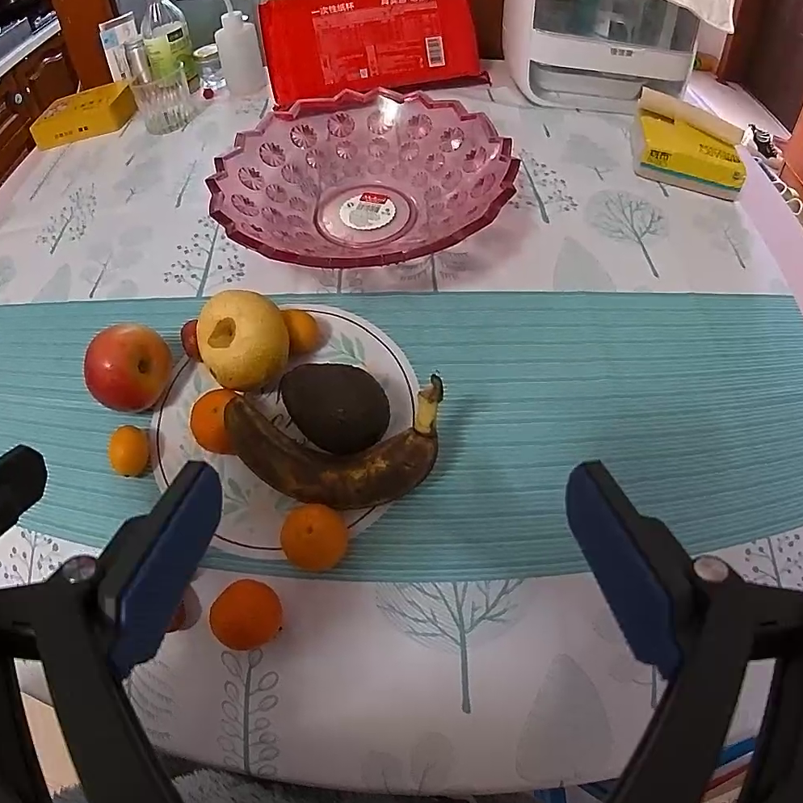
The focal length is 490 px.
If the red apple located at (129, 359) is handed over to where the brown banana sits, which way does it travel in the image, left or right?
right
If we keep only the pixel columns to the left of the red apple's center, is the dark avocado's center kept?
no
